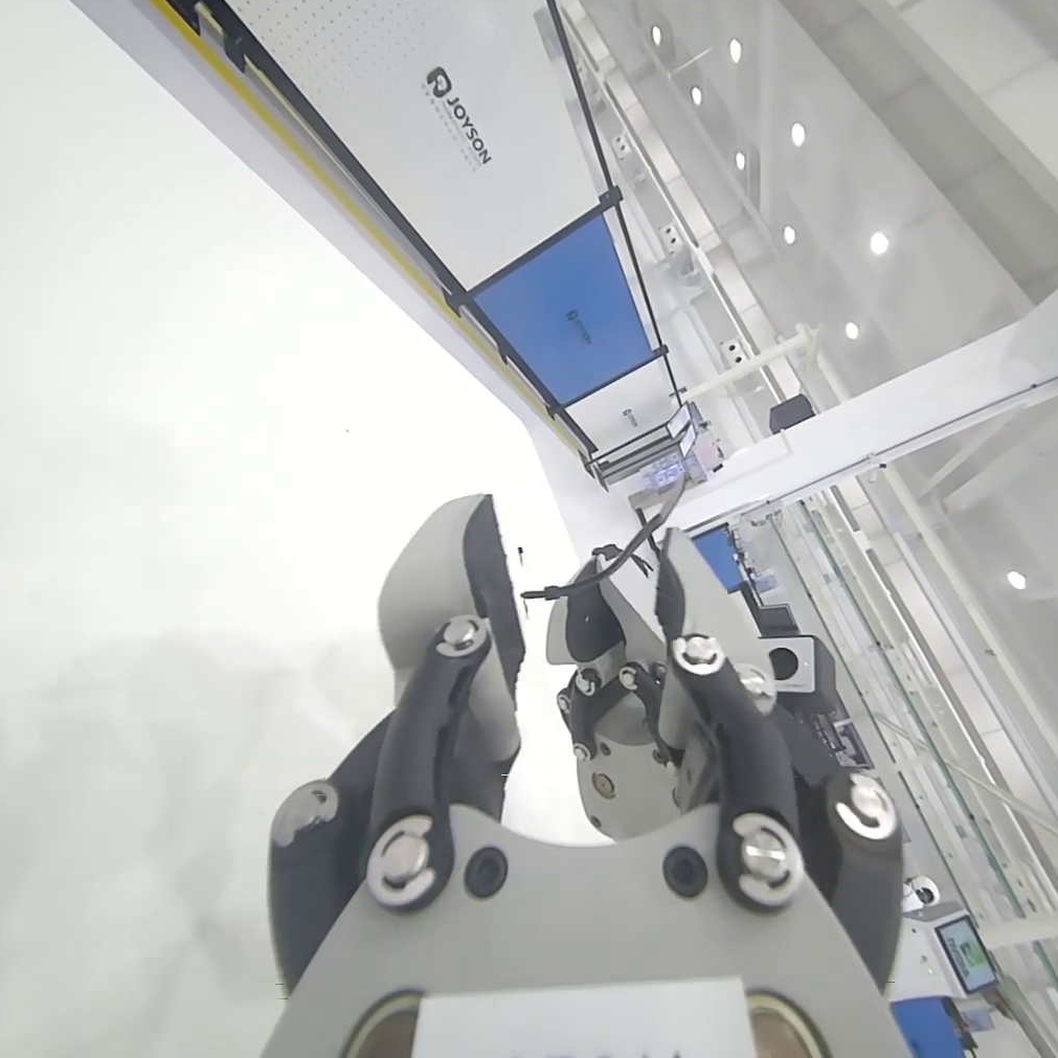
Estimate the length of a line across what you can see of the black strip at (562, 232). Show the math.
Real size ≈ 71.9 cm
Edges: (470, 298), (620, 192)
Size in the image = √((620 - 470)² + (298 - 192)²) = 184 px
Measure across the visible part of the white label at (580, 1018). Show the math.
Real size ≈ 3.4 cm
Edges: (419, 1018), (747, 1018)
Size in the image = 747 - 419 = 328 px
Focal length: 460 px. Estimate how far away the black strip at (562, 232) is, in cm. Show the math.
Depth = focal length × real size / size in the image = 460 × 71.9 / 184 = 179.8 cm
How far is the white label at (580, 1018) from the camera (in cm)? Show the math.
Depth = focal length × real size / size in the image = 460 × 3.4 / 328 = 4.8 cm
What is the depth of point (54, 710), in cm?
14.0
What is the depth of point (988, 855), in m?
4.10
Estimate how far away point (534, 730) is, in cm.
38.2
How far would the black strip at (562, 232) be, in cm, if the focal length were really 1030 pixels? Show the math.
Depth = focal length × real size / size in the image = 1030 × 71.9 / 184 = 402.5 cm
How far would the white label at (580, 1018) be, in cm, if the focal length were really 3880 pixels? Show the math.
Depth = focal length × real size / size in the image = 3880 × 3.4 / 328 = 40.2 cm
